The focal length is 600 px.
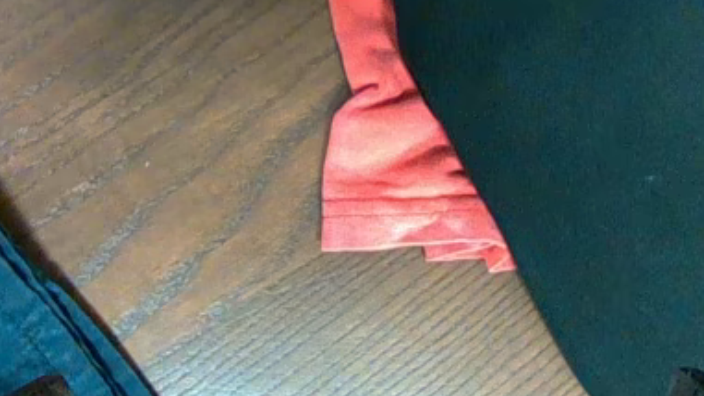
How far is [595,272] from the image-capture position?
0.233 metres

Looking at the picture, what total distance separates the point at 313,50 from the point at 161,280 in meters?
0.100

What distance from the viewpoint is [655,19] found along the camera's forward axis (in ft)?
0.774

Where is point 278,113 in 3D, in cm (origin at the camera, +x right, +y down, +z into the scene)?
(-2.7, -3.1, 22.1)

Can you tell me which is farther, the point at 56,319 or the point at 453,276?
the point at 453,276

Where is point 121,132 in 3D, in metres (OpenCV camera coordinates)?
(-0.082, -0.023, 0.214)

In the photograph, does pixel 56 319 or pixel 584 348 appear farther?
pixel 584 348

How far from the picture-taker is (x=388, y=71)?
222 mm

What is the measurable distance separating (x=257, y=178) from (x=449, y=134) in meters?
0.073

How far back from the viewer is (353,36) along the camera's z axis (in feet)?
0.729

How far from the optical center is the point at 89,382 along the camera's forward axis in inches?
8.16

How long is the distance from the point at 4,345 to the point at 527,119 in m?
0.204

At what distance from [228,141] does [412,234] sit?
0.076 meters

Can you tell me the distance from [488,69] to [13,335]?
19.4 cm

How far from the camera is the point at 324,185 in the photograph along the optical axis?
220 millimetres

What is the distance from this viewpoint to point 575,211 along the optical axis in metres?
0.232

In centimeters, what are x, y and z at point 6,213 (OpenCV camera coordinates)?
(-12.0, 0.5, 20.9)

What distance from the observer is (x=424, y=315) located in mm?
227

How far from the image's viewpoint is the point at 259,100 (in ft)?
0.723

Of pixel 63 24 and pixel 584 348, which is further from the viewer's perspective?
pixel 584 348
